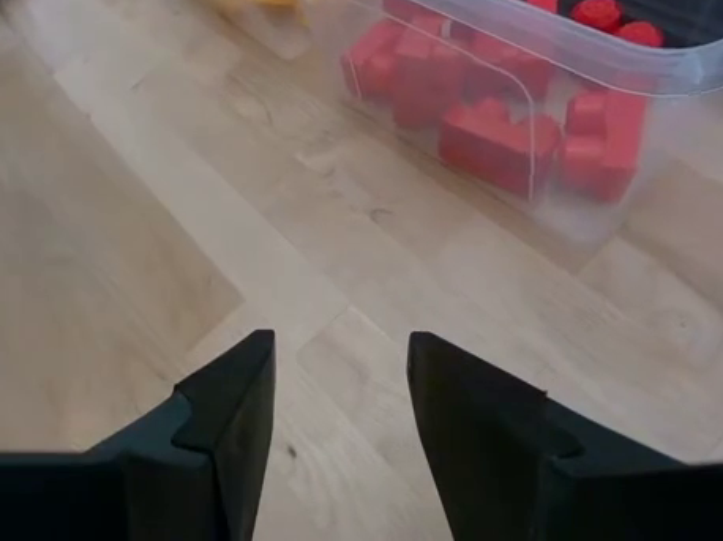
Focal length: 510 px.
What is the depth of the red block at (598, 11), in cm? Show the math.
Actual size ~ 2.6 cm
Opposite edges: (577, 5), (619, 18)
Size in pixels = sqrt((619 - 577)**2 + (18 - 5)**2) = 44 px
Depth = focal length * actual size / size in pixels = 510 * 2.6 / 44 = 30.1 cm
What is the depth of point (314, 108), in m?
0.39
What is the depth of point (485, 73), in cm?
23.6
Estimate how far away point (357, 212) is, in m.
0.34
